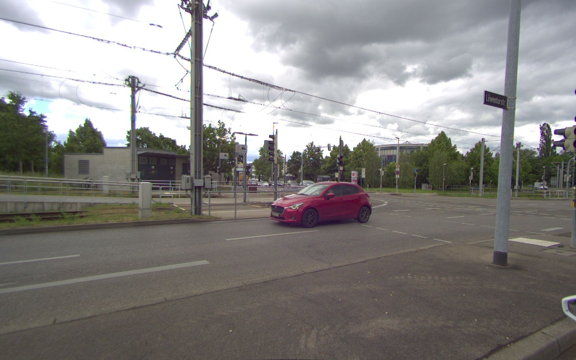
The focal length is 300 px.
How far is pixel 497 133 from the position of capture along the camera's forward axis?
5.11m

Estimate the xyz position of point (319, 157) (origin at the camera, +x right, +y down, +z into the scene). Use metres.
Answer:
(7.71, -6.36, 77.88)

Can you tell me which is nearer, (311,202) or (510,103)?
(510,103)

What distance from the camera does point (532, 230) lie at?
30.7 ft

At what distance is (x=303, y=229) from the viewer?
8848mm

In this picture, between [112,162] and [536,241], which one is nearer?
[536,241]

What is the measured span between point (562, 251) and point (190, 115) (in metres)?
11.4

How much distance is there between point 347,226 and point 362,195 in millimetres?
1977

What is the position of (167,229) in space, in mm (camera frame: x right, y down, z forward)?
(-3454, 1270, 8299)

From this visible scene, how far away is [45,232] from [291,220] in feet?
23.0

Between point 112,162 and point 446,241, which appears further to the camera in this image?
point 112,162

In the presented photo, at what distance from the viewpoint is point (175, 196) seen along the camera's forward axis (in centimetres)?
1881

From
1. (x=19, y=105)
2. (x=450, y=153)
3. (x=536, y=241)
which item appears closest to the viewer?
(x=536, y=241)

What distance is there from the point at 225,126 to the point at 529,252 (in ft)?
101

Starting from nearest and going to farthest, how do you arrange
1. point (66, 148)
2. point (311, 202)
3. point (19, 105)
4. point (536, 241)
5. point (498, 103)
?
1. point (498, 103)
2. point (536, 241)
3. point (311, 202)
4. point (19, 105)
5. point (66, 148)

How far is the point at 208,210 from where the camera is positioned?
12872 millimetres

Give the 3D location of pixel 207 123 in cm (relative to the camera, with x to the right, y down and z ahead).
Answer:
(-888, -607, 3172)

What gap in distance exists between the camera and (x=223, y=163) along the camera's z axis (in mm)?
34002

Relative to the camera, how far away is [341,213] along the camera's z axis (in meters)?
10.4

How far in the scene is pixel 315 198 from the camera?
32.9 ft

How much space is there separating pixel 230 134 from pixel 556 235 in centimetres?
2991

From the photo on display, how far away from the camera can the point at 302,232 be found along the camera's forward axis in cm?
822

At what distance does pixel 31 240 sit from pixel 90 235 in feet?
3.65
